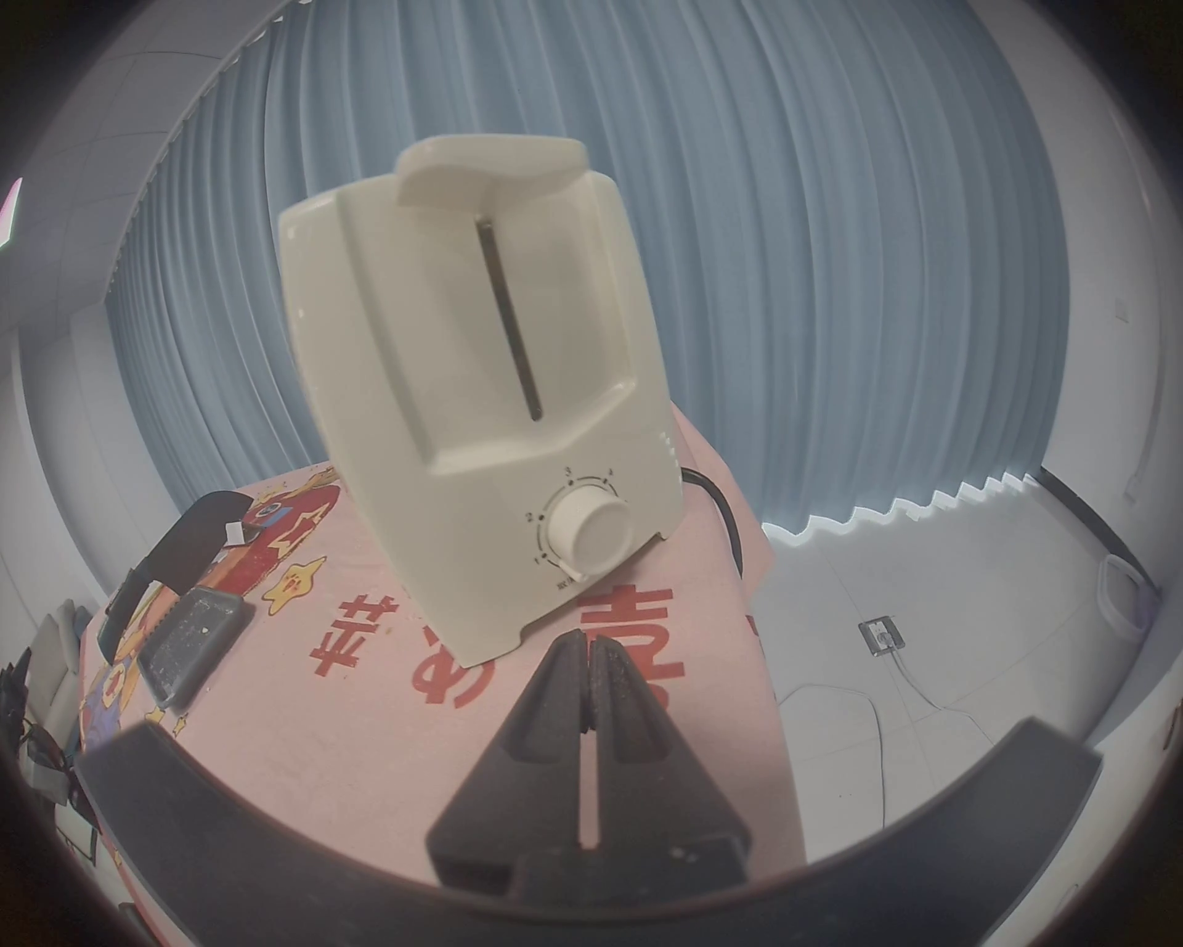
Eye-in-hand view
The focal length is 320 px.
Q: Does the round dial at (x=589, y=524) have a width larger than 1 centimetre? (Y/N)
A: Y
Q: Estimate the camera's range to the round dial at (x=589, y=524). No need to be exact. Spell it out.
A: ten centimetres
